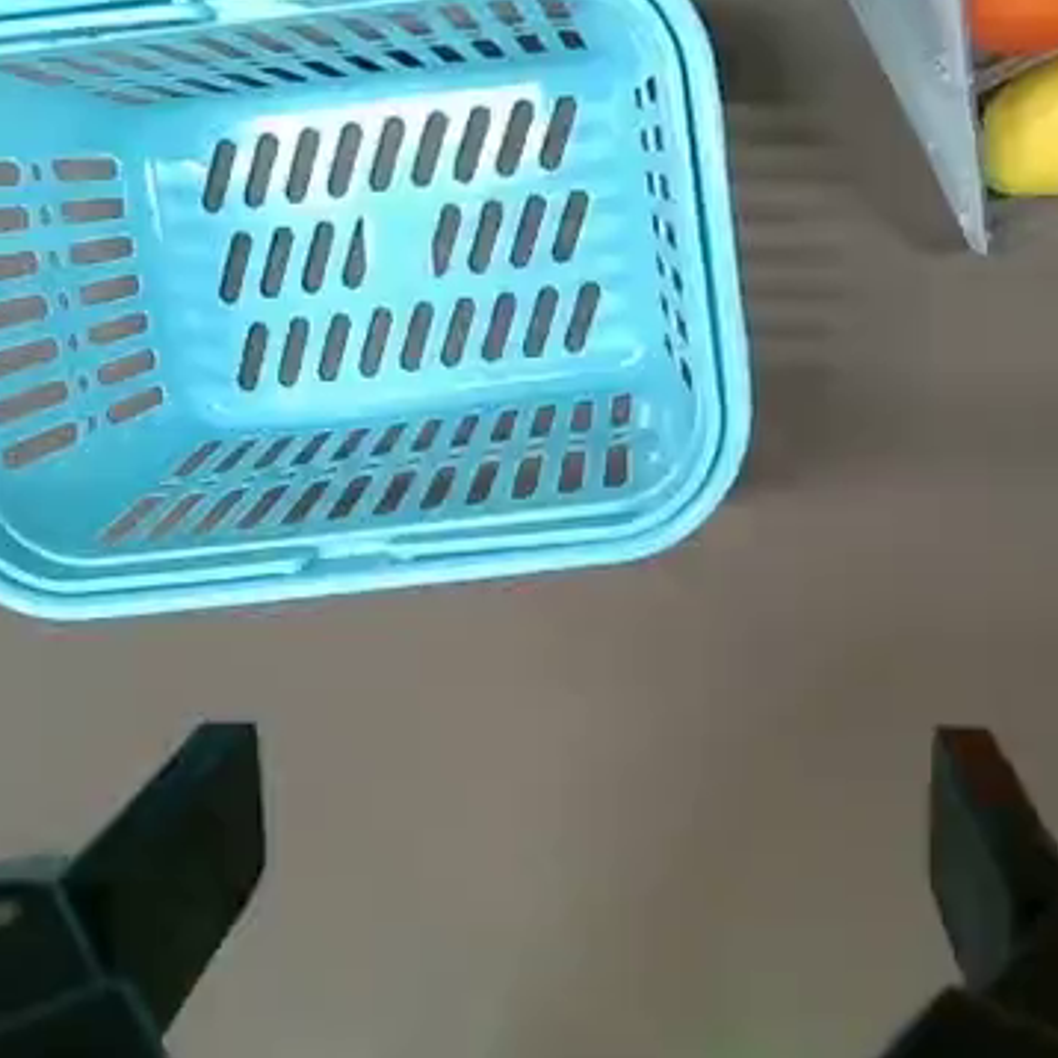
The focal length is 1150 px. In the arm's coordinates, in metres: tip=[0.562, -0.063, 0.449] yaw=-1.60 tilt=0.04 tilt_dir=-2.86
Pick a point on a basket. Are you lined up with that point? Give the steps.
Basket: at (704, 240)
Going straight down, the gripper lands at: (651, 328)
Gap right in the picture ~ 0.022 m
Gap up in the picture ~ 0.055 m
Picture right, in the arm's axes = (cos(yaw), sin(yaw)) = (cos(-1.60), sin(-1.60)) = (-0.029, -1.000)
Picture up, in the arm's axes = (-sin(yaw), cos(yaw)) = (1.000, -0.029)
Move = gap right * picture right + gap up * picture up = 0.022 * (-0.029, -1.000) + 0.055 * (1.000, -0.029) = (0.054, -0.024) m
Target = tip + move = (0.562, -0.063) + (0.054, -0.024) = (0.616, -0.087) m
Length of the move = sqrt(0.054**2 + (-0.024)**2) = 0.059 m
Lined up (within 0.02 m)? 0.059 >= 0.02, so no
